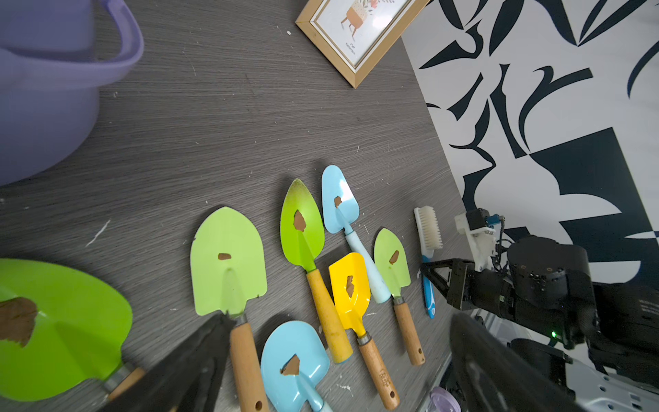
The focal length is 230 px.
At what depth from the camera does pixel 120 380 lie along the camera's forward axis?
16.9cm

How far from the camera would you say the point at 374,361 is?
0.985ft

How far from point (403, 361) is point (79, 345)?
0.377 meters

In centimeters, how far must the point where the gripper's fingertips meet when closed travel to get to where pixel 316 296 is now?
19.2

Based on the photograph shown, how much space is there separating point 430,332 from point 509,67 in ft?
1.885

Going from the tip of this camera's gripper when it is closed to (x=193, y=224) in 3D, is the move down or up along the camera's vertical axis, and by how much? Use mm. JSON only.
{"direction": "up", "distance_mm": 26}

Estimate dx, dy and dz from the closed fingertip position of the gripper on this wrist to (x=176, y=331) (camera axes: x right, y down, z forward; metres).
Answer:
(-0.141, 0.060, 0.108)

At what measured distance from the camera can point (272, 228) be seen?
11.02 inches

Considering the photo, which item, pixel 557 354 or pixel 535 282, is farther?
pixel 557 354

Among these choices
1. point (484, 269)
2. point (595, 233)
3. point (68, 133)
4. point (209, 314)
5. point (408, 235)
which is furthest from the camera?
point (595, 233)

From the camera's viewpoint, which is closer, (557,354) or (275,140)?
(275,140)

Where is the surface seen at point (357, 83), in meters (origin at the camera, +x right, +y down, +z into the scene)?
(0.039, -0.198, 0.424)

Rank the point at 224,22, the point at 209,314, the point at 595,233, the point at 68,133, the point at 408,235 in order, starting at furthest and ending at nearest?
1. the point at 595,233
2. the point at 408,235
3. the point at 224,22
4. the point at 209,314
5. the point at 68,133

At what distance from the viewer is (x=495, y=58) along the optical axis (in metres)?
0.548

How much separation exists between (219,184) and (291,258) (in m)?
0.115

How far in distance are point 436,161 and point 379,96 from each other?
21.9cm

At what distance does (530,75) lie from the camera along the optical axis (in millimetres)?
513

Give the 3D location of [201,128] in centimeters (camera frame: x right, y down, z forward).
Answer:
(-14.9, -7.3, 25.5)

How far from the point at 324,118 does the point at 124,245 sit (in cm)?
29.2

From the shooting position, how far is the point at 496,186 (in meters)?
0.614

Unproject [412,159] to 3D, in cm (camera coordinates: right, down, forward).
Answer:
(17.2, -8.2, 51.8)

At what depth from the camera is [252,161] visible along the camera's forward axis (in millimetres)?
283

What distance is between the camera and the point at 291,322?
0.830ft

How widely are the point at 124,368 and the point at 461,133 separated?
2.451 feet

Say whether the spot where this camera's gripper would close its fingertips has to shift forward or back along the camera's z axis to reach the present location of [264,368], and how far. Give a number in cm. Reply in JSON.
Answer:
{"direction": "forward", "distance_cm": 12.9}

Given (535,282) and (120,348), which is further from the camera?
(535,282)

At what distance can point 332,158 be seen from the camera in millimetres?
368
